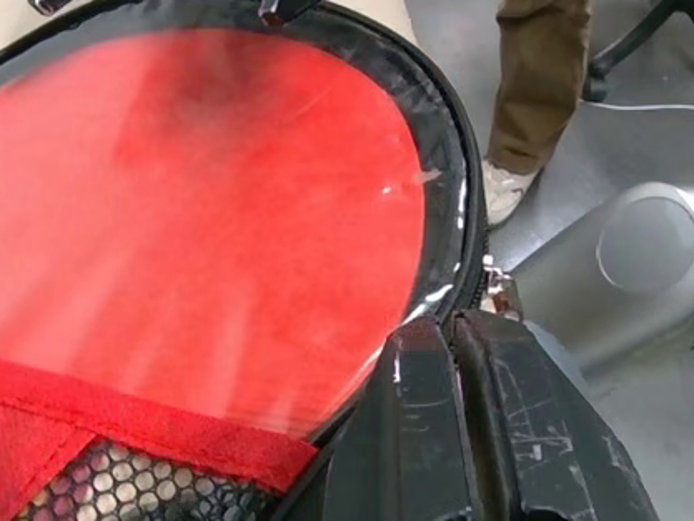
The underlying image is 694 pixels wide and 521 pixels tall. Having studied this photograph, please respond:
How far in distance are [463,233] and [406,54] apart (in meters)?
0.07

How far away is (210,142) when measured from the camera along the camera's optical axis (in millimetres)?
187

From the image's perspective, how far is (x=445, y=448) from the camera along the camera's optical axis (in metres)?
0.06

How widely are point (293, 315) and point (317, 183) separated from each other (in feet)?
0.14

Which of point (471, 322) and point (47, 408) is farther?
point (47, 408)

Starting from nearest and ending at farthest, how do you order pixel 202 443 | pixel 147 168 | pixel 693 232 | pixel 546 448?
1. pixel 546 448
2. pixel 202 443
3. pixel 147 168
4. pixel 693 232

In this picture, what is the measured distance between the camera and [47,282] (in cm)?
15.8

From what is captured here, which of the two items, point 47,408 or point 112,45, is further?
point 112,45

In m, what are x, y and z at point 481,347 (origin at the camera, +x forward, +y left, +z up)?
(0.079, -0.016, -0.011)

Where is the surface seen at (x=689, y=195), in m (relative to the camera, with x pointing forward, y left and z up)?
(0.303, -0.164, 0.031)

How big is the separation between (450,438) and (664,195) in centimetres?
28.3

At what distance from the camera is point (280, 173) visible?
0.18m

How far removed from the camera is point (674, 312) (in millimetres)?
294

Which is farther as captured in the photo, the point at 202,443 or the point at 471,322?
the point at 202,443

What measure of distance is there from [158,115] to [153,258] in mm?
53

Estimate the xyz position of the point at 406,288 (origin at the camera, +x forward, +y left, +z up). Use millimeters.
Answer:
(153, -14, -7)

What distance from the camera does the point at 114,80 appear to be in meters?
0.20

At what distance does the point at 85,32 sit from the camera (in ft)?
0.71

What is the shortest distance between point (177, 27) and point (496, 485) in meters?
0.20

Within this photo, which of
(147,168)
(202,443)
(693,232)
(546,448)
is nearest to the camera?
(546,448)

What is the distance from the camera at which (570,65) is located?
926 millimetres

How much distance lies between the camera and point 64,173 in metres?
0.18

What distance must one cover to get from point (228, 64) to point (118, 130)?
41 millimetres
